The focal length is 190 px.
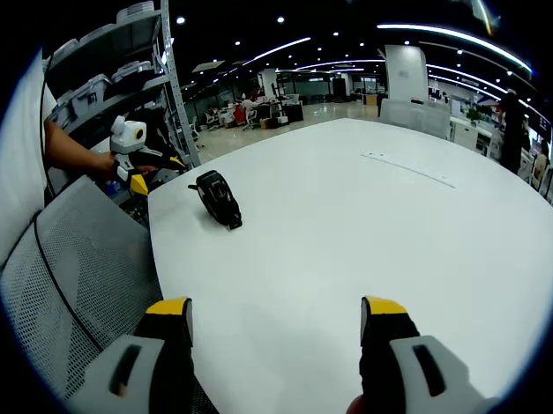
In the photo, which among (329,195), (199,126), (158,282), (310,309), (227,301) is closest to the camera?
(310,309)

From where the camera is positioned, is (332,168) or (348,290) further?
(332,168)

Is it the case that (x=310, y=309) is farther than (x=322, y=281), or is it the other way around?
(x=322, y=281)

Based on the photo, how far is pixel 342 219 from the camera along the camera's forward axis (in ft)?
0.94

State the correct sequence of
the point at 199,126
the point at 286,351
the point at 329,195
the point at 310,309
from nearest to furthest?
the point at 286,351 → the point at 310,309 → the point at 329,195 → the point at 199,126

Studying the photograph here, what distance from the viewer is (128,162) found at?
0.28 m

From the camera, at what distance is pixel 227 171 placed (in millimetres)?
546

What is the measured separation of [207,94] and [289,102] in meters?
2.88

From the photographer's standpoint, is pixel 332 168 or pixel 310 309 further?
pixel 332 168

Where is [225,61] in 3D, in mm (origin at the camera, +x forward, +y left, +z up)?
(4209, 1543, 4423)

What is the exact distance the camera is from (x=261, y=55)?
4.43m

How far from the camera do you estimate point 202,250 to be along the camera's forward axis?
0.28 meters

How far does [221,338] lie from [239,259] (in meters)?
0.12

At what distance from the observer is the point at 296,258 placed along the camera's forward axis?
0.788ft

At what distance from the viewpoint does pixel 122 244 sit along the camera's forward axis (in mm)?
235

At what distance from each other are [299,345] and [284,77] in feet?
22.28

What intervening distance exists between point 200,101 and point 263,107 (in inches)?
100.45

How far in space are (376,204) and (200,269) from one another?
1.021 ft

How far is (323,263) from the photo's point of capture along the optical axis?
22.6 centimetres

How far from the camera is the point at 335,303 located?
0.18m

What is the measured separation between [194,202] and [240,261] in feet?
0.79

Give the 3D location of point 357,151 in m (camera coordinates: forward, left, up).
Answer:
(0.523, -0.251, 0.172)

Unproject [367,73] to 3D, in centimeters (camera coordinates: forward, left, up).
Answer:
(466.4, -311.8, 466.1)
